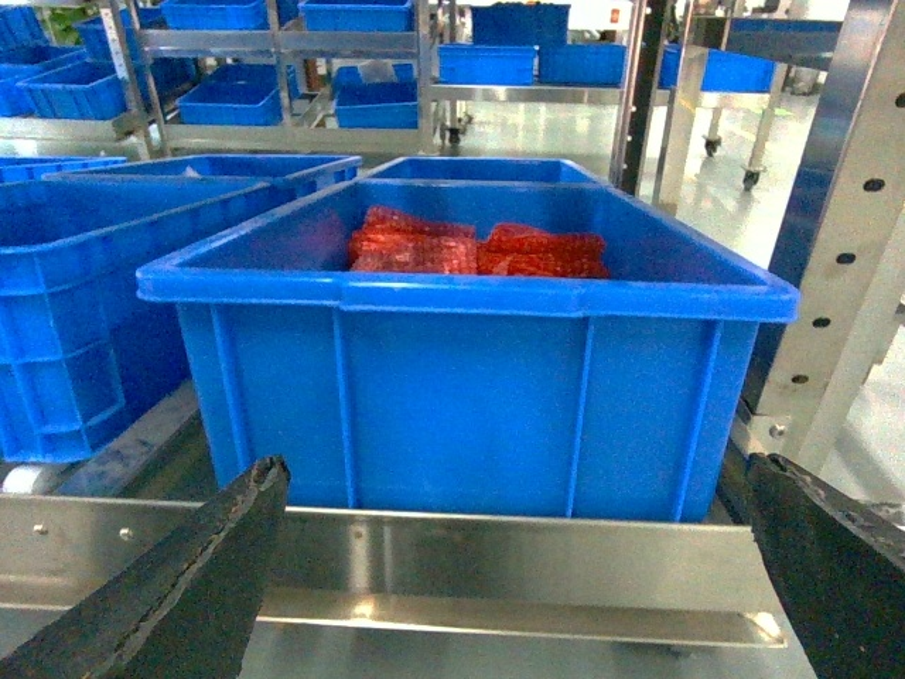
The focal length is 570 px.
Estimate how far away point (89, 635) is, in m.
0.062
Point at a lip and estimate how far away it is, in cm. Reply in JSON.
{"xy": [467, 296], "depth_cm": 29.3}
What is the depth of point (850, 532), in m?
0.078
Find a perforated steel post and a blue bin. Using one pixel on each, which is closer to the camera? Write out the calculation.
Perforated steel post: at (849, 241), depth ≈ 38.5 cm
Blue bin: at (467, 368), depth ≈ 32.0 cm
Depths: 32.0 < 38.5
Closer to the camera: blue bin
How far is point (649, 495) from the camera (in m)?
0.351
